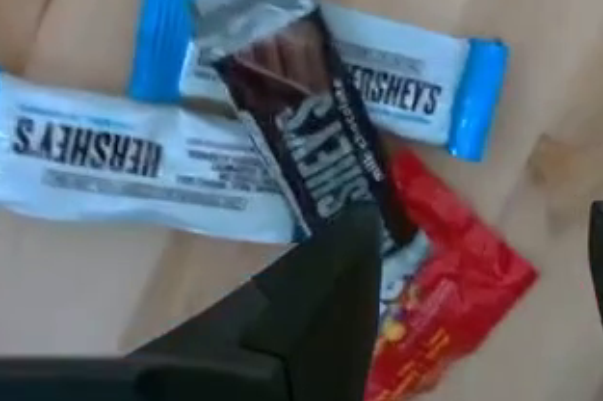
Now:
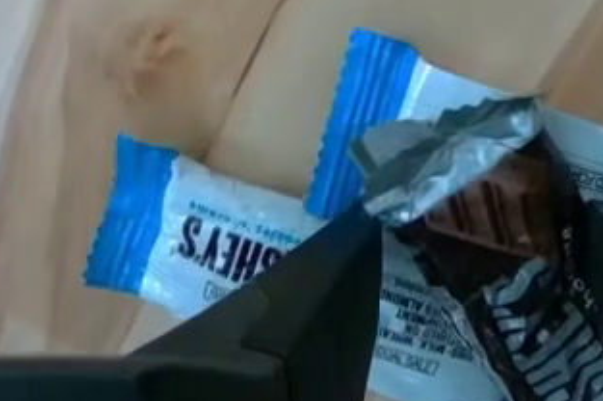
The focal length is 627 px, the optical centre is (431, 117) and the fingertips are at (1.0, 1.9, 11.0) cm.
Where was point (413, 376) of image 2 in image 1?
[227, 214]
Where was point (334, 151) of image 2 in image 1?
[146, 46]
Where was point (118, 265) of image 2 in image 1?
out of view
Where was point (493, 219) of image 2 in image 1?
[282, 62]
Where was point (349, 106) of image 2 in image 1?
[155, 10]
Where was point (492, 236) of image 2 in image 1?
[282, 73]
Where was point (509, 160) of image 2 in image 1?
[295, 23]
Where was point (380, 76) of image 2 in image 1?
out of view
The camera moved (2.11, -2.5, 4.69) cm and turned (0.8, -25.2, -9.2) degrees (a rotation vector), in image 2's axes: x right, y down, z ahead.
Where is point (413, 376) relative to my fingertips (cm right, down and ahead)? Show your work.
Match in image 1: (227, 214)
Lens distortion: small
Corrected for the turn = (227, 214) rotated by (-0.8, 25.2, 9.2) degrees = (496, 208)
Disparity in y = 208 - 376 = -168 px
Pixels from centre = 208 - 117 = 91 px
Depth = (focal length * move down - pixels from centre * move ahead) / disparity = (627 * (-2.5) - 91 * 4.69) / (-168) = (-1567.5 - 426.79) / (-168) = -1994.29 / (-168) = 11.9 cm
Right of the camera = (x - centre x) * depth / focal length = (413 - 431) * 11.9 / 627 = -0.3 cm
Down from the camera = (y - centre y) * depth / focal length = (376 - 117) * 11.9 / 627 = 4.9 cm
From the fingertips = (right, down, depth) - fingertips = (-0.3, 4.9, 11.9) - (1.0, 1.9, 11.0) = (-1.3, 3.0, 0.9) cm
Between the fingers? no
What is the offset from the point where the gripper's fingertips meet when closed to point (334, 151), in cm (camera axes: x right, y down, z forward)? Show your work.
Match in image 1: (146, 46)
Lens distortion: small
Corrected for the turn = (146, 46) rotated by (-0.8, 25.2, 9.2) degrees = (451, 41)
Disparity in x = 451 - 334 = 117 px
Pixels from centre = 451 - 431 = 20 px
Depth = (focal length * move right - pixels from centre * move ahead) / disparity = (627 * 2.11 - 20 * 4.69) / 117 = (1322.97 - 93.8) / 117 = 1229.17 / 117 = 10.5 cm
Right of the camera = (x - centre x) * depth / focal length = (334 - 431) * 10.5 / 627 = -1.6 cm
Down from the camera = (y - centre y) * depth / focal length = (151 - 117) * 10.5 / 627 = 0.6 cm
From the fingertips = (right, down, depth) - fingertips = (-1.6, 0.6, 10.5) - (1.0, 1.9, 11.0) = (-2.6, -1.3, -0.5) cm
Between the fingers? maybe
